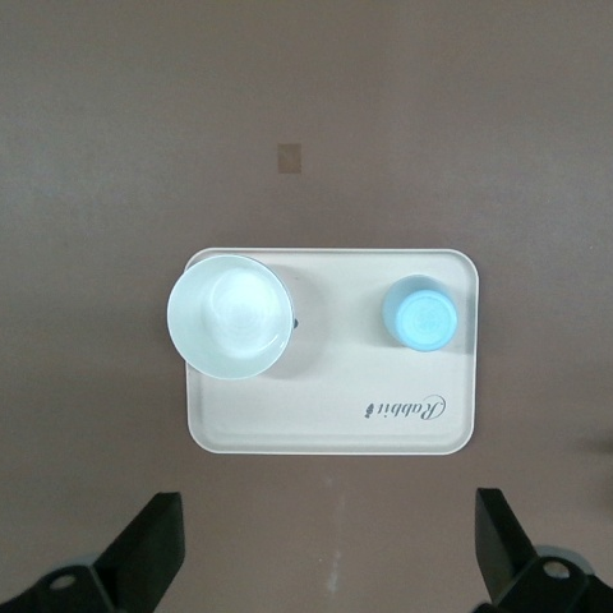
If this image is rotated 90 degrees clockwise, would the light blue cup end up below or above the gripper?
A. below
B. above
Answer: A
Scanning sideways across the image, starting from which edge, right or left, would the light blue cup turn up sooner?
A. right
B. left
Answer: A
